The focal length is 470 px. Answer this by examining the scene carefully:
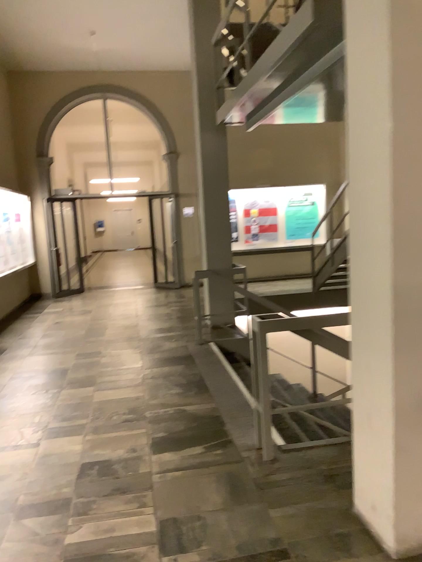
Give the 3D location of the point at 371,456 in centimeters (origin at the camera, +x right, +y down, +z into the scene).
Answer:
(74, 84, 216)

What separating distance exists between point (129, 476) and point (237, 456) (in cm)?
68

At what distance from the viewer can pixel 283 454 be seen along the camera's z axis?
298 centimetres

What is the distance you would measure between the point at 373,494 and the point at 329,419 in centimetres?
164

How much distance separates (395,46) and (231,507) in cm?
232

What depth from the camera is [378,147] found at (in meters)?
1.93

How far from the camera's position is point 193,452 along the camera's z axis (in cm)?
308

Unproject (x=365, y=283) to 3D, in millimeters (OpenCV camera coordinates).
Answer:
(688, 37, 2078)

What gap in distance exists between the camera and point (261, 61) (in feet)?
12.3

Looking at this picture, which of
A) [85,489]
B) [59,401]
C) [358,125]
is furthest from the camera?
[59,401]

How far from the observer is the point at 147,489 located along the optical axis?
106 inches

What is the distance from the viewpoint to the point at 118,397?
410 centimetres

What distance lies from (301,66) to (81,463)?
125 inches

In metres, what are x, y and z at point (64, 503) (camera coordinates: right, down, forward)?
(-0.81, 1.27, 2.59)

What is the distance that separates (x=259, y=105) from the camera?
4.72m

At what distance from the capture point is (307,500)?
2.50 metres

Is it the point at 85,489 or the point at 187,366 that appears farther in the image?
the point at 187,366

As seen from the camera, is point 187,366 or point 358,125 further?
point 187,366

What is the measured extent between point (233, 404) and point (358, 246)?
2.17m

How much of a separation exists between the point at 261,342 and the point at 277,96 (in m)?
2.44

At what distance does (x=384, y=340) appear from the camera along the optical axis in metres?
2.08

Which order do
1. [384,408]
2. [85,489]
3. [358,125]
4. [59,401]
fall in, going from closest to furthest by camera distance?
[358,125], [384,408], [85,489], [59,401]

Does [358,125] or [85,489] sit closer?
[358,125]
